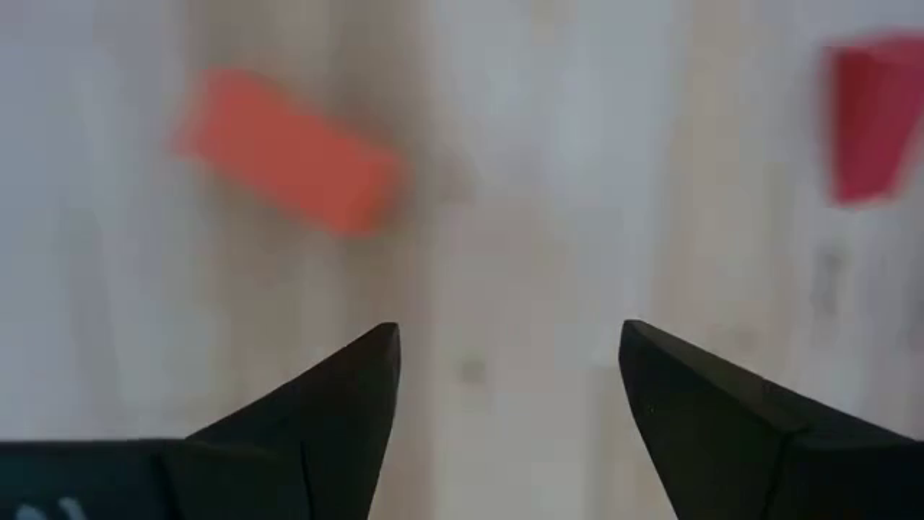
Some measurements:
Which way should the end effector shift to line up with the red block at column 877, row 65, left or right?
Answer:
Right
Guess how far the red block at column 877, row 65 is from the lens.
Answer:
0.171 m
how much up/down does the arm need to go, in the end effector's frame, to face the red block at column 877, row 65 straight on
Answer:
0.064 m up
